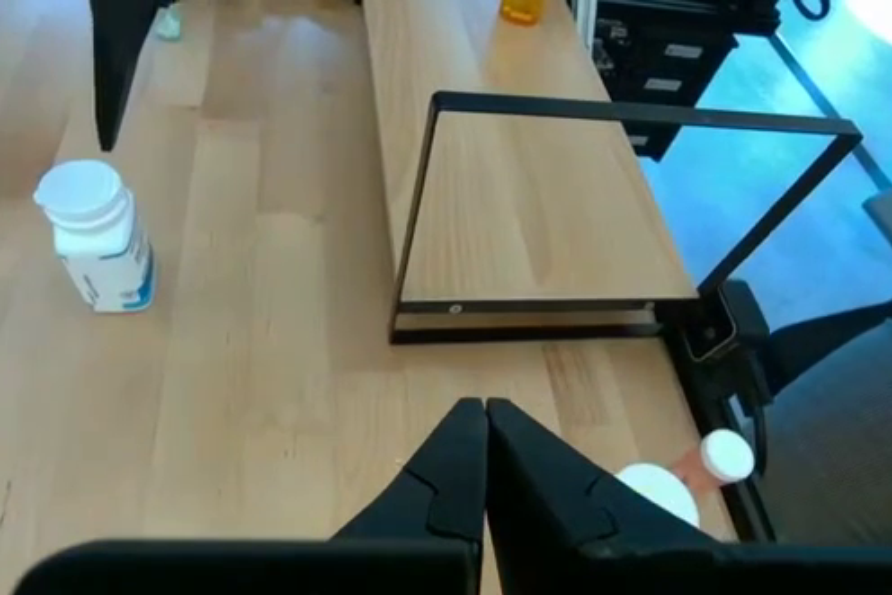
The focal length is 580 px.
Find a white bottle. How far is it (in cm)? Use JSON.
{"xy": [83, 196], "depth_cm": 29.6}
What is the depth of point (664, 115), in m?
0.244
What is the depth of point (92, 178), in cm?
30.2
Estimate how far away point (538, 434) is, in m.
0.089
